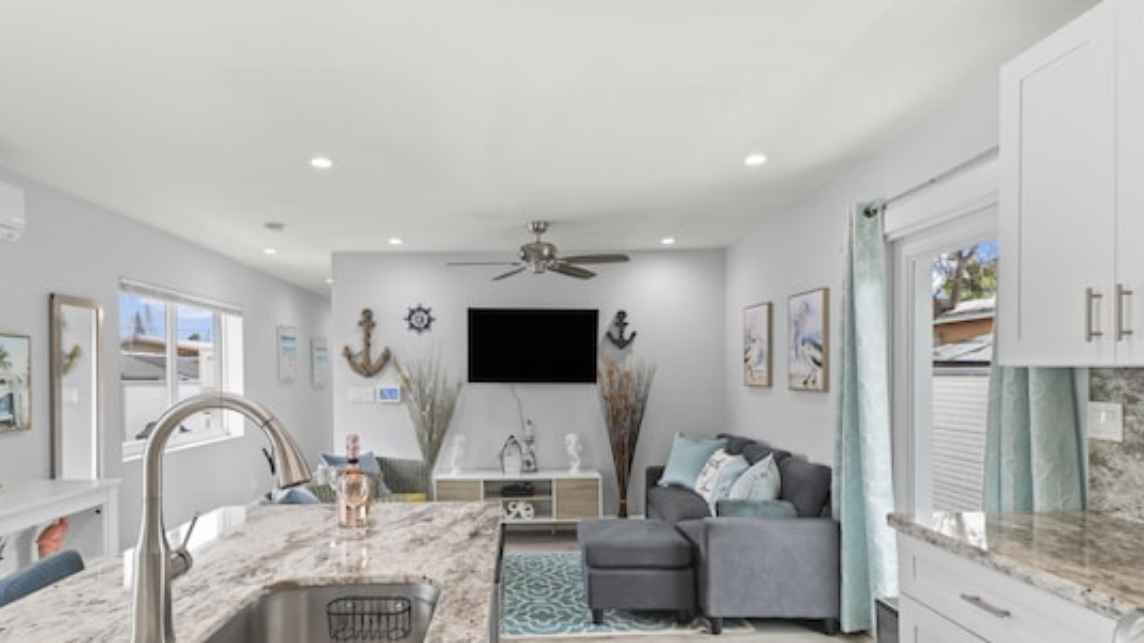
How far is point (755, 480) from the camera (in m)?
4.016
